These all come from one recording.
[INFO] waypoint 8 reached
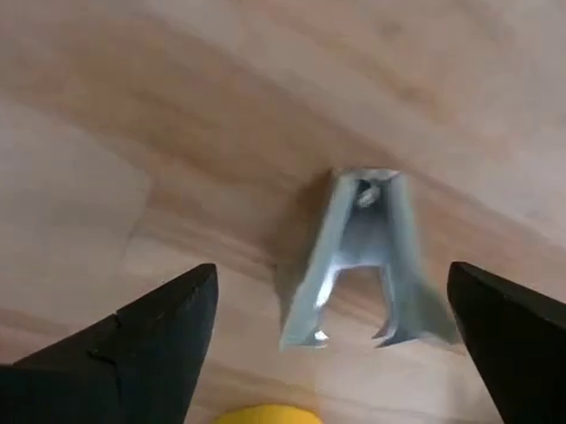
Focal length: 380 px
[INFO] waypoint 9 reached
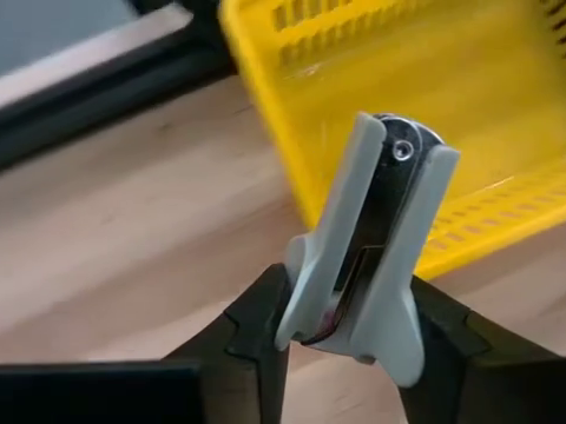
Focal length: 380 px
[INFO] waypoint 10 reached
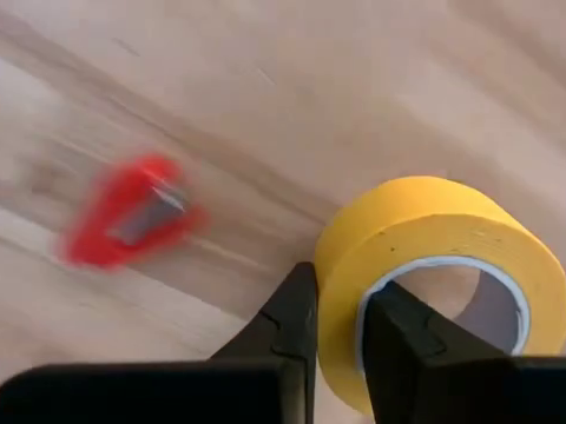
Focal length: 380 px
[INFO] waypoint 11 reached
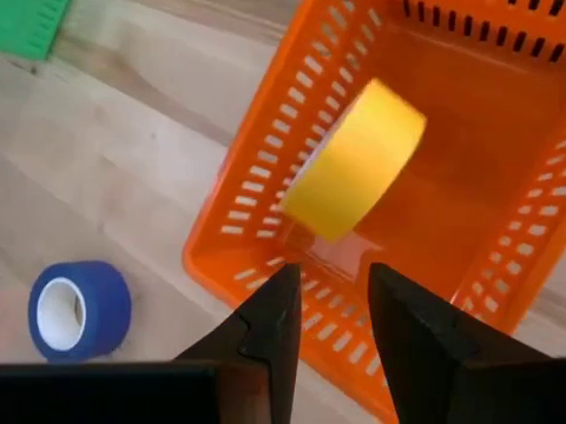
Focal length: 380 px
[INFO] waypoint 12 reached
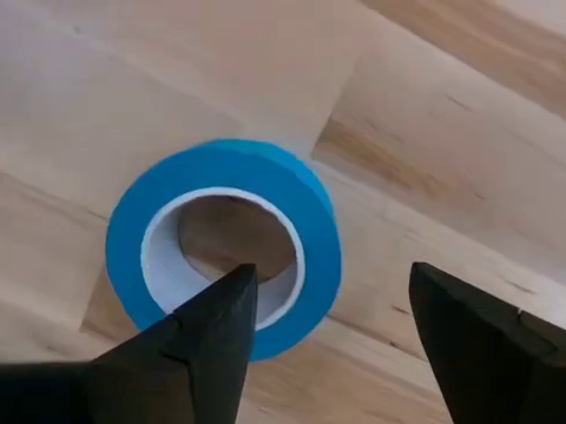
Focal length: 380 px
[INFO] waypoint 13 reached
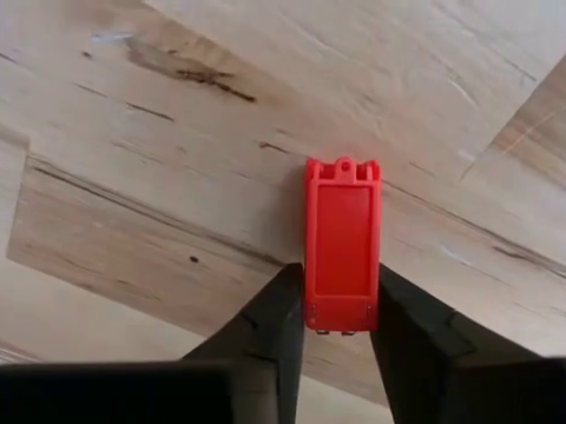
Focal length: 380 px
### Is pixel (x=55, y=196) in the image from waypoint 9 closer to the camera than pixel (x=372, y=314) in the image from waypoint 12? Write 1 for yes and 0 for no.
0

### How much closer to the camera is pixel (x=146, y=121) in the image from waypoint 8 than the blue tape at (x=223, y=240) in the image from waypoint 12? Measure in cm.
2.7 centimeters.

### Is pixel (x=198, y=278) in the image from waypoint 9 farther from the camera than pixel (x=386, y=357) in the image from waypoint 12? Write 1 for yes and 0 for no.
1

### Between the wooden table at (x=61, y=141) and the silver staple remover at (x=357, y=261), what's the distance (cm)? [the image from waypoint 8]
8.7 centimeters.

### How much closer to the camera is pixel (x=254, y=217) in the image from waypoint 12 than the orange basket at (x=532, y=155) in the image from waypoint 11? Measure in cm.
2.7 centimeters.

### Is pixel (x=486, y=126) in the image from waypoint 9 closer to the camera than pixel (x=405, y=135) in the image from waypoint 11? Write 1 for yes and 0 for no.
0

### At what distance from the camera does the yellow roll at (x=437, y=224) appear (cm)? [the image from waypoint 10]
7.9 centimeters.

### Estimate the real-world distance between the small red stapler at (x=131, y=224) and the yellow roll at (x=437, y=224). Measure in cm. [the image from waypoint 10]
9.6 centimeters.

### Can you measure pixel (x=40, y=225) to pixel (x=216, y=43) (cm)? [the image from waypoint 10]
8.5 centimeters.

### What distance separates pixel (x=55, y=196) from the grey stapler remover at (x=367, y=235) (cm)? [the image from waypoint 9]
16.3 centimeters.

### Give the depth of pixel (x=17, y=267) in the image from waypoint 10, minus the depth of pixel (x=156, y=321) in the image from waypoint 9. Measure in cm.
-4.8 centimeters.

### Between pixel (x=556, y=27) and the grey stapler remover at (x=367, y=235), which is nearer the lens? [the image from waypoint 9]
The grey stapler remover at (x=367, y=235).

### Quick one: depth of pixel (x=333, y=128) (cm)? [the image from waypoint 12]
11.4 centimeters.

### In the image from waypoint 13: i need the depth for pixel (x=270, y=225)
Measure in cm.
11.2 centimeters.

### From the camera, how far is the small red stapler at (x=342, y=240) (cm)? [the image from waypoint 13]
9.0 centimeters.

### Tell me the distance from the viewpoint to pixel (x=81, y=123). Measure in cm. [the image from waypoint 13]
10.3 centimeters.

